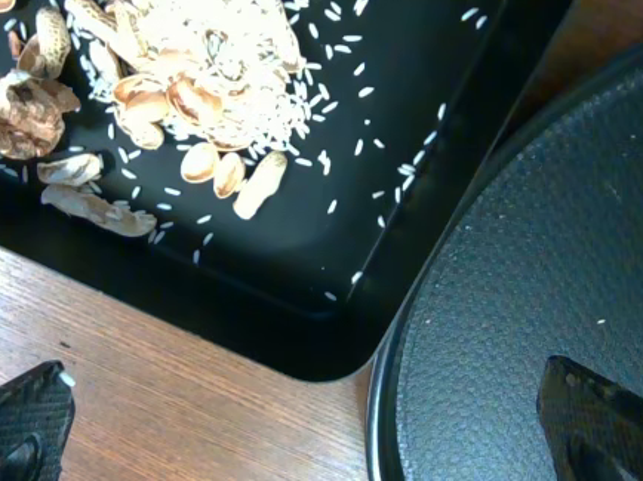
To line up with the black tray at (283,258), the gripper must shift left.
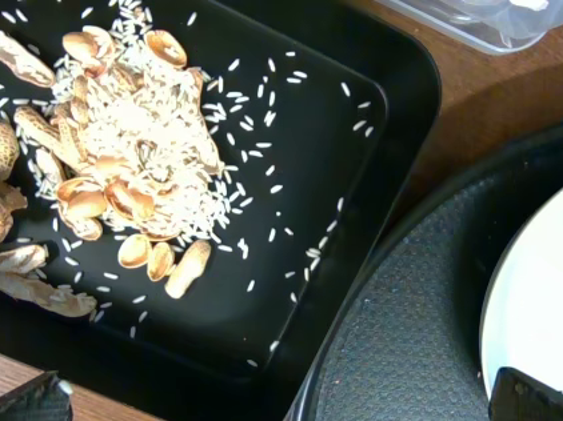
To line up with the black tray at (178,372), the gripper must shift left.
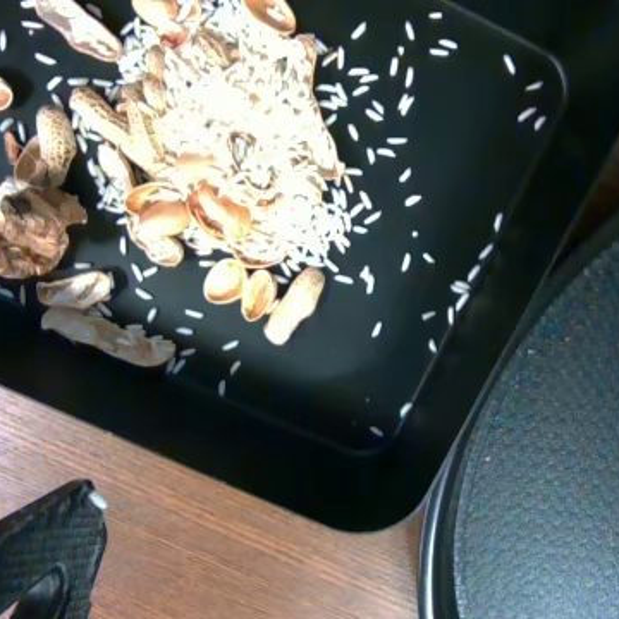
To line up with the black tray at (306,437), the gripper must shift left.
